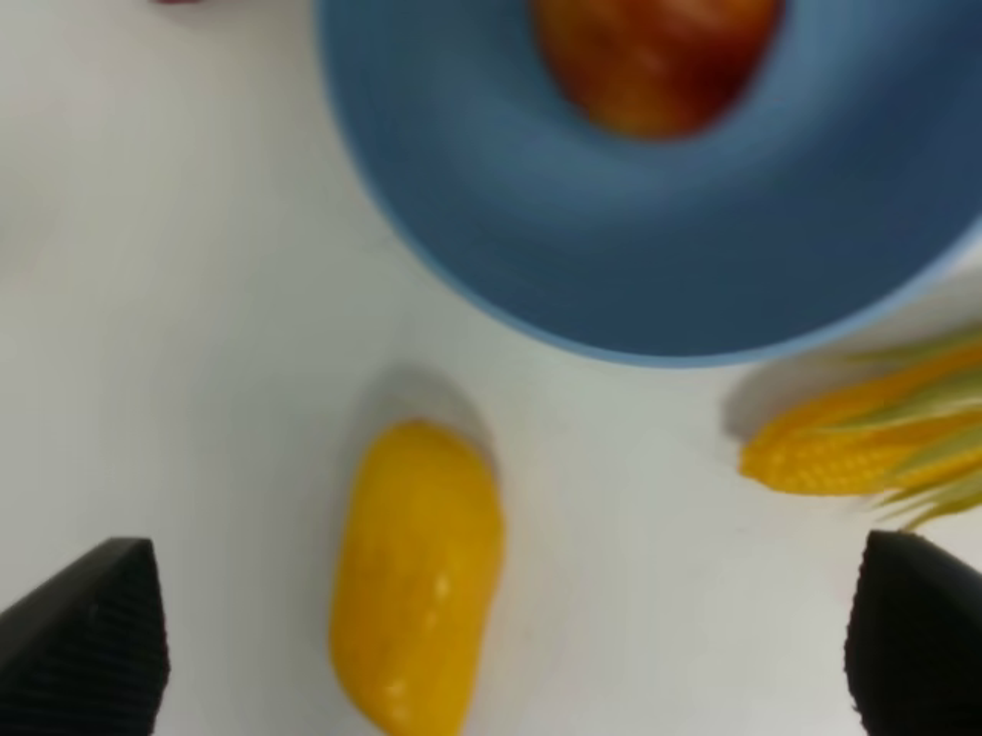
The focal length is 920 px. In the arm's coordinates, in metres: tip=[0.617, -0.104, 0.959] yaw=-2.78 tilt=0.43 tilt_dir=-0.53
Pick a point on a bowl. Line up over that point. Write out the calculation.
Bowl: pixel (614, 247)
Going straight down, the gripper lands at: (673, 417)
Gap right in the picture: about -0.018 m
Gap up in the picture: about 0.061 m
Picture right, in the arm's axes = (cos(yaw), sin(yaw)) = (cos(-2.78), sin(-2.78)) = (-0.935, -0.354)
Picture up, in the arm's axes = (-sin(yaw), cos(yaw)) = (0.354, -0.935)
Move = gap right * picture right + gap up * picture up = -0.018 * (-0.935, -0.354) + 0.061 * (0.354, -0.935) = (0.038, -0.051) m
Goal = tip + move = (0.617, -0.104) + (0.038, -0.051) = (0.655, -0.155) m
Distance to move = sqrt(0.038^2 + (-0.051)^2) = 0.064 m
Lined up already (within 0.02 m)? 0.064 >= 0.02, so no
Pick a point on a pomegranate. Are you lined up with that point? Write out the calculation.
Pomegranate: pixel (652, 63)
Going straight down, the gripper lands at: (673, 417)
Gap right in the picture: about -0.001 m
Gap up in the picture: about 0.111 m
Picture right, in the arm's axes = (cos(yaw), sin(yaw)) = (cos(-2.78), sin(-2.78)) = (-0.935, -0.354)
Picture up, in the arm's axes = (-sin(yaw), cos(yaw)) = (0.354, -0.935)
Move = gap right * picture right + gap up * picture up = -0.001 * (-0.935, -0.354) + 0.111 * (0.354, -0.935) = (0.040, -0.103) m
Goal = tip + move = (0.617, -0.104) + (0.040, -0.103) = (0.657, -0.207) m
Distance to move = sqrt(0.040^2 + (-0.103)^2) = 0.110 m
Lined up (within 0.02 m)? 0.110 >= 0.02, so no
